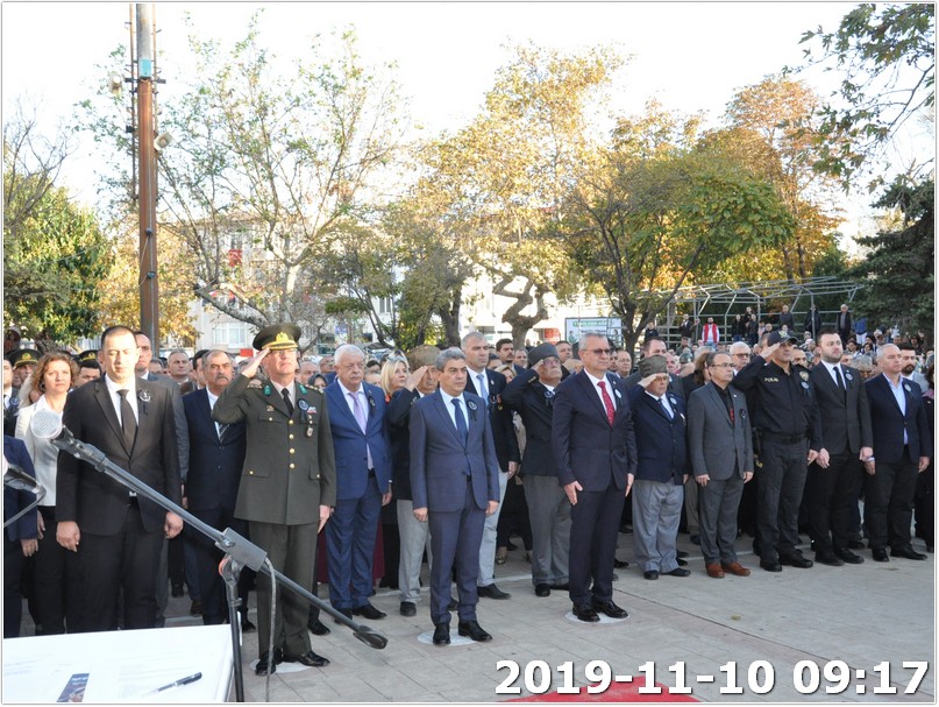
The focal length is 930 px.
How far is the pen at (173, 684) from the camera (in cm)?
294.3
